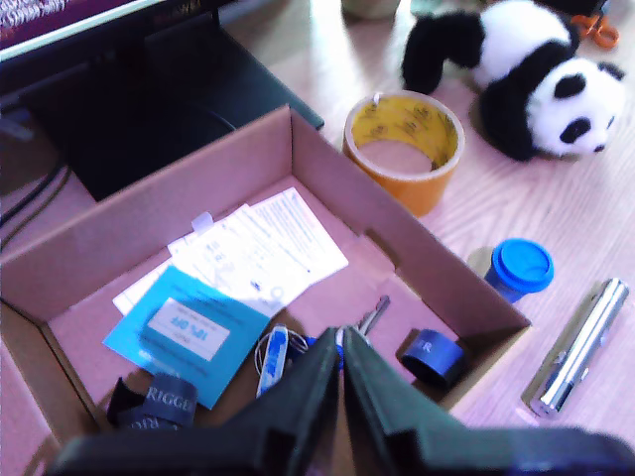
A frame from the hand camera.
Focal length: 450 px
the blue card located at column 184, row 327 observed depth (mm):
275
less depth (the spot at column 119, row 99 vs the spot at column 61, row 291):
spot at column 61, row 291
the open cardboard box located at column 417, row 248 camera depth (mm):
271
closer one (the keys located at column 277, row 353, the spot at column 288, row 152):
keys located at column 277, row 353
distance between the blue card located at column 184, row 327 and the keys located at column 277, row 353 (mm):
62
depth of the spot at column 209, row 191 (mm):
293
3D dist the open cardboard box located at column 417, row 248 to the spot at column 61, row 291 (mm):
212
